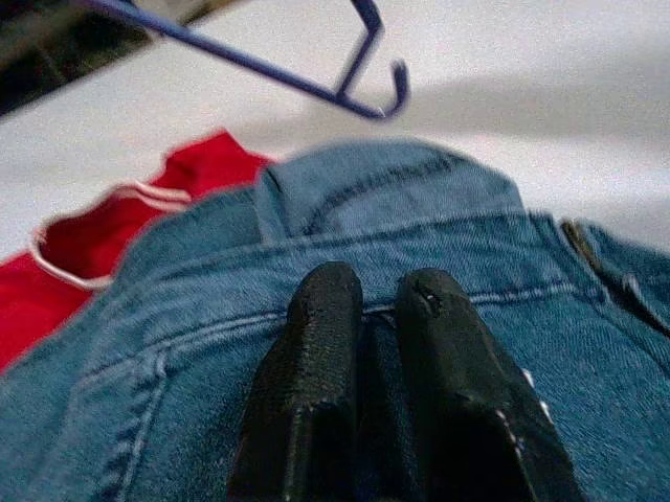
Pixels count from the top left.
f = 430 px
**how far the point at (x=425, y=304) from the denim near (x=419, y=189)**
Approximately 8 centimetres

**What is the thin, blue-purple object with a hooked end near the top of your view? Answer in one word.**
Hanger

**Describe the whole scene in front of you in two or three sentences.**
My two dark gripper fingers are over a blue denim garment with visible stitching, lying on a white surface. A red piece of fabric with a pale cord or trim is to the left, and part of a blue-purple hanger is at the top. The background in the upper left corner is dark and blurry.

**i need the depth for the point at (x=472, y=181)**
Approximately 15 centimetres

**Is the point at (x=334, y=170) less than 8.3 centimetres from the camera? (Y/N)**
N

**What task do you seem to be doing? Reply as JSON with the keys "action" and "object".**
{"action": "grasping or handling", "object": "blue denim garment"}

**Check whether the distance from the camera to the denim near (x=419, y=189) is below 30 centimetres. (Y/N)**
Y

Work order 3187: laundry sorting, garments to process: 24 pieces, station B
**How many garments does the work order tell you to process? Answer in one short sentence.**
The work order lists 24 pieces to process.

